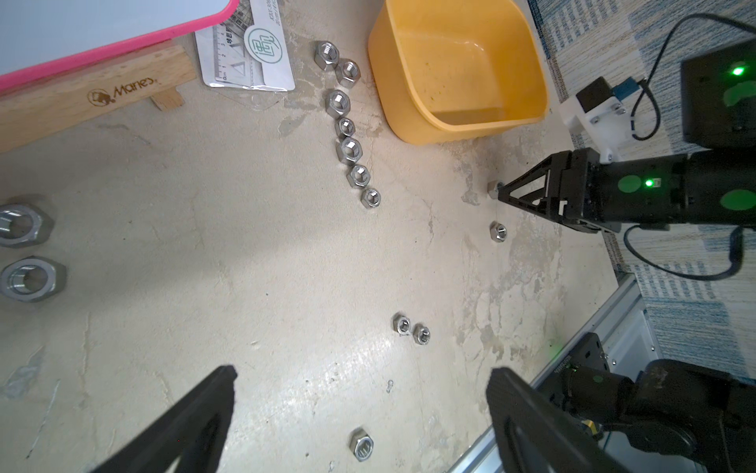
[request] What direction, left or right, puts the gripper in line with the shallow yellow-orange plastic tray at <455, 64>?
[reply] right
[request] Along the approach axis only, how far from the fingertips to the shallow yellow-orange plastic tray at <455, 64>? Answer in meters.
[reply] approximately 0.363 m
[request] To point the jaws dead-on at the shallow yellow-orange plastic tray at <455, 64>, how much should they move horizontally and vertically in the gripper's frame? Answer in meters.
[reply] 0.121 m to the right; 0.114 m up
